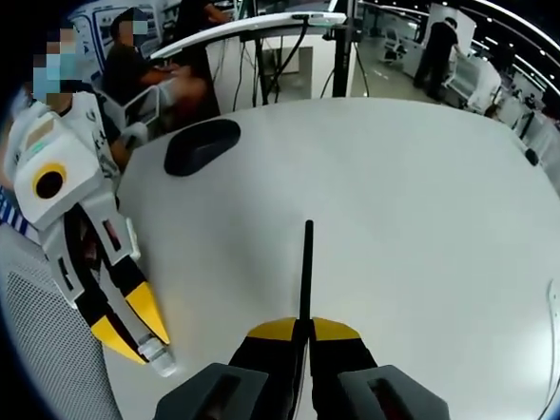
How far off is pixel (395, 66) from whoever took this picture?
262.9 cm
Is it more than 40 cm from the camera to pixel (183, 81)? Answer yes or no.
Yes
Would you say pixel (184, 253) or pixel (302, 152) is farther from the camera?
Pixel (302, 152)
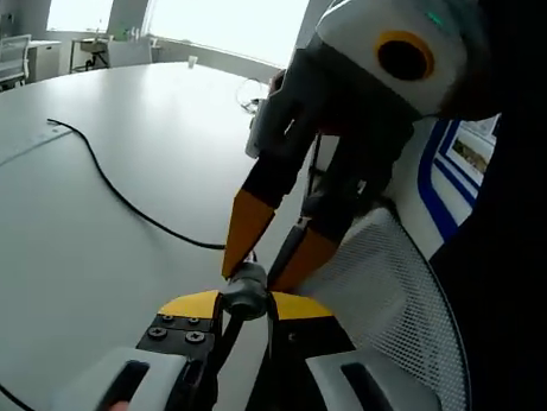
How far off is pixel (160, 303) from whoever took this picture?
25.3 cm
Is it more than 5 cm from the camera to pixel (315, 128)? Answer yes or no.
Yes
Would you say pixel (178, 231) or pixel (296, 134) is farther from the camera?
Pixel (178, 231)
